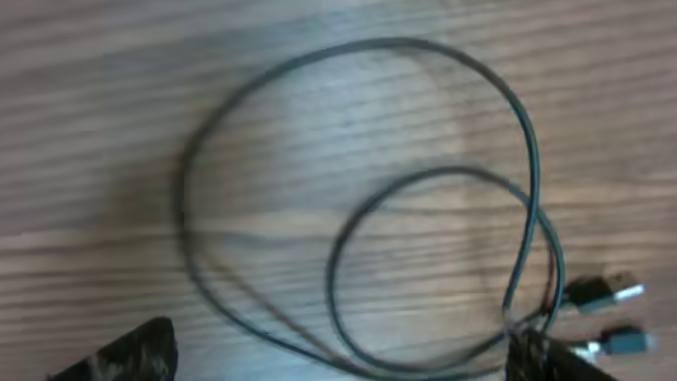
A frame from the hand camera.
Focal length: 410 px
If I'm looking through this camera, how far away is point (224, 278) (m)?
About 0.179 meters.
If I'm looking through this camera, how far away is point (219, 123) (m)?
About 0.170 meters.
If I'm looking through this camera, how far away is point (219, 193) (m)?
About 0.174 meters.
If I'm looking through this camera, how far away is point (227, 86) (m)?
About 0.168 meters.
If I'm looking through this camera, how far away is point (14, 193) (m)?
About 0.161 meters.
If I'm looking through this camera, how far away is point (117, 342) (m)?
About 0.078 meters.
